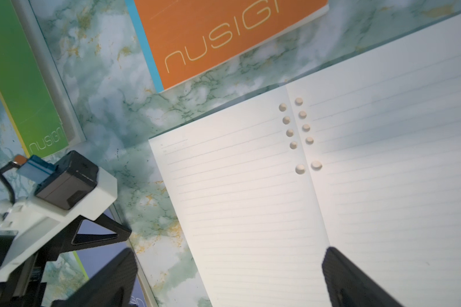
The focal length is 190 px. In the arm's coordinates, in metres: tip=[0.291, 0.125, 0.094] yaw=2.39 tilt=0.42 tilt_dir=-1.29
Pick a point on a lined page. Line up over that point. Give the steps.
Lined page: at (247, 209)
Going straight down, the gripper lands at: (257, 187)
Gap right in the picture ~ -0.008 m
Gap up in the picture ~ -0.022 m
Picture right, in the arm's axes = (cos(yaw), sin(yaw)) = (cos(2.39), sin(2.39)) = (-0.731, 0.683)
Picture up, in the arm's axes = (-sin(yaw), cos(yaw)) = (-0.683, -0.731)
Move = gap right * picture right + gap up * picture up = -0.008 * (-0.731, 0.683) + (-0.022) * (-0.683, -0.731) = (0.021, 0.011) m
New position = tip + move = (0.291, 0.125) + (0.021, 0.011) = (0.312, 0.136) m
Distance to move = sqrt(0.021**2 + 0.011**2) = 0.024 m
Already lined up (within 0.02 m)? 0.024 >= 0.02, so no
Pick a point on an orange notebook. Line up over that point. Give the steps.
Orange notebook: at (200, 20)
Going straight down, the gripper lands at: (257, 187)
Gap right in the picture ~ -0.050 m
Gap up in the picture ~ 0.126 m
Picture right, in the arm's axes = (cos(yaw), sin(yaw)) = (cos(2.39), sin(2.39)) = (-0.731, 0.683)
Picture up, in the arm's axes = (-sin(yaw), cos(yaw)) = (-0.683, -0.731)
Move = gap right * picture right + gap up * picture up = -0.050 * (-0.731, 0.683) + 0.126 * (-0.683, -0.731) = (-0.050, -0.126) m
New position = tip + move = (0.291, 0.125) + (-0.050, -0.126) = (0.241, -0.001) m
Distance to move = sqrt((-0.050)**2 + (-0.126)**2) = 0.136 m
Already lined up (within 0.02 m)? 0.136 >= 0.02, so no
